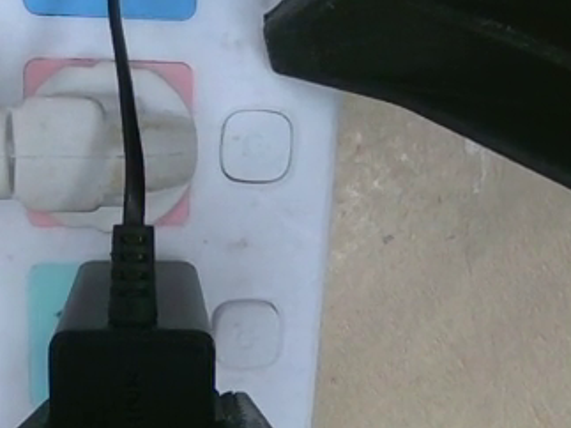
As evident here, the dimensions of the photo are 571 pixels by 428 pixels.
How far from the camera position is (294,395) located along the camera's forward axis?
7.04 inches

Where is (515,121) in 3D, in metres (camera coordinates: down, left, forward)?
(-0.015, -0.038, 0.134)

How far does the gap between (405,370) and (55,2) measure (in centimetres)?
13.7

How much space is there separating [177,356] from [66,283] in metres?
0.053

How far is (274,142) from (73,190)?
51mm

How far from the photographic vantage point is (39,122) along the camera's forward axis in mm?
122

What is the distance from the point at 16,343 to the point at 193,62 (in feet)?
0.232

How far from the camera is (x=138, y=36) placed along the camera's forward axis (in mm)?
152

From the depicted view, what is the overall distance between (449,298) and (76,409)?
131mm

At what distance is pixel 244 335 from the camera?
0.563 feet

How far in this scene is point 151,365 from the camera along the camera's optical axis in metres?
0.114

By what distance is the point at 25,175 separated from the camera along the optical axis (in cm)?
12.3

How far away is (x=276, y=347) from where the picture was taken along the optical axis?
0.572 ft

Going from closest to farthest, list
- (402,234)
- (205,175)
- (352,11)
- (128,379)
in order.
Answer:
(128,379)
(352,11)
(205,175)
(402,234)

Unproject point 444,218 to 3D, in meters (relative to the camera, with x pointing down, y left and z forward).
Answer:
(0.002, -0.042, 0.212)

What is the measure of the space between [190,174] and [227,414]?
4.9 cm

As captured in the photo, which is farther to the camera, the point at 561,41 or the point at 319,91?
the point at 319,91

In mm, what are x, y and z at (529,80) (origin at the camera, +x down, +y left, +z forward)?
(-21, -39, 132)

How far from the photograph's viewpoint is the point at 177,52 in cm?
15.5

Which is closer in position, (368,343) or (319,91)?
(319,91)

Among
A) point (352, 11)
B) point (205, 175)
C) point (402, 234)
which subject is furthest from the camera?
point (402, 234)

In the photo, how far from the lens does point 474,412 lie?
22.9cm

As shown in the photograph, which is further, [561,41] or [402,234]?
[402,234]
